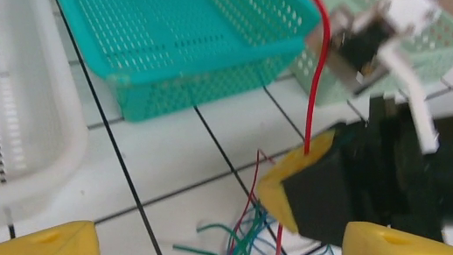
Q: Can you tell me which way the gripper should slide sideways to avoid the teal basket at [177, 19]?
A: right
Q: Judging by the camera view, is the white basket at [12, 131] farther away than 10 cm from the gripper's fingertips, straight-line? True or false?
A: True.
Q: To be placed on the white basket at [12, 131], does the teal basket at [177, 19] have to go down or up in the frame?
A: down
Q: With respect to the camera, is the white basket at [12, 131] moved farther or closer when it's brought to the teal basket at [177, 19]?
A: farther
